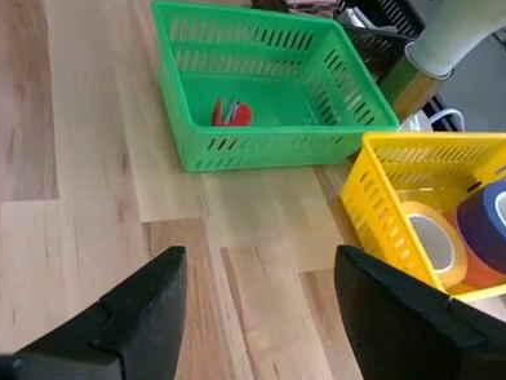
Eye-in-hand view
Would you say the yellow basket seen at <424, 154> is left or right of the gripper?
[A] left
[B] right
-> B
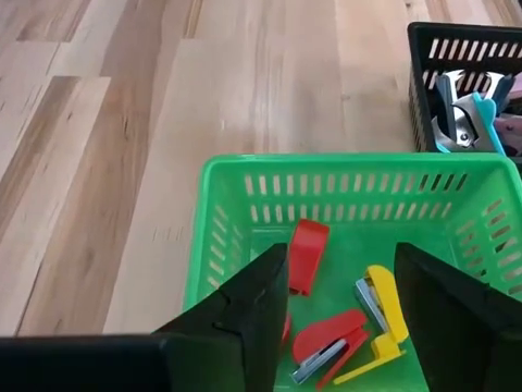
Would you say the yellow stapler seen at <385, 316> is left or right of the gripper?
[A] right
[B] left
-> A
